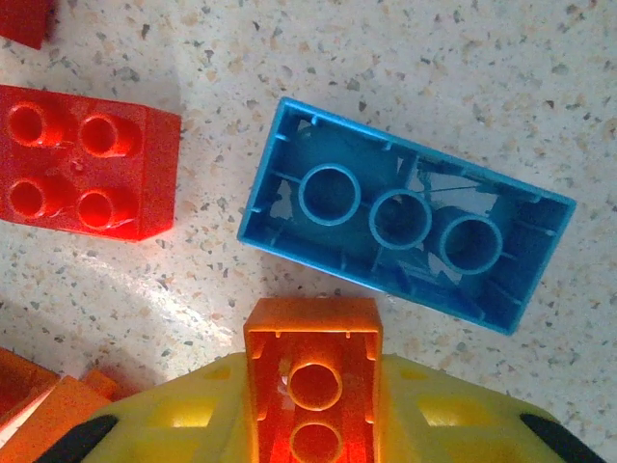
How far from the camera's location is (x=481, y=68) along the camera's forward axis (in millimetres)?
93

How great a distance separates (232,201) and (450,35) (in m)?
0.070

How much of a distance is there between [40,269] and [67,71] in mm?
57

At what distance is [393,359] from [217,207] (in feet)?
0.198

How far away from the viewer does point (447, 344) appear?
10.8 centimetres

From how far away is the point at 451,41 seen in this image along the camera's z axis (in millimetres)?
93

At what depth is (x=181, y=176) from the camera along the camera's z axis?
0.340 ft

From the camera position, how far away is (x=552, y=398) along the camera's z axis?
0.357 feet

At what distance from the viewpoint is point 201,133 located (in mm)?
101

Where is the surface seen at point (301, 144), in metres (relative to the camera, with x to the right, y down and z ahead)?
(-0.002, -0.024, 0.099)

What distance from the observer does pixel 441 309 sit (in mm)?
82

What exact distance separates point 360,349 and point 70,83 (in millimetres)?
104

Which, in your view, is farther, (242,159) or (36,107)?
(242,159)

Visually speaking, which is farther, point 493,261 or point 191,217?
point 191,217

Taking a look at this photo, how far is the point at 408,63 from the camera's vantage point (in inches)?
3.72

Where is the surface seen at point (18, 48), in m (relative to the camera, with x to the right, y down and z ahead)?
(-0.078, -0.050, 0.100)

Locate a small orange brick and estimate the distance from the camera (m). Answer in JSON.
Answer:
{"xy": [313, 358], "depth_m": 0.087}
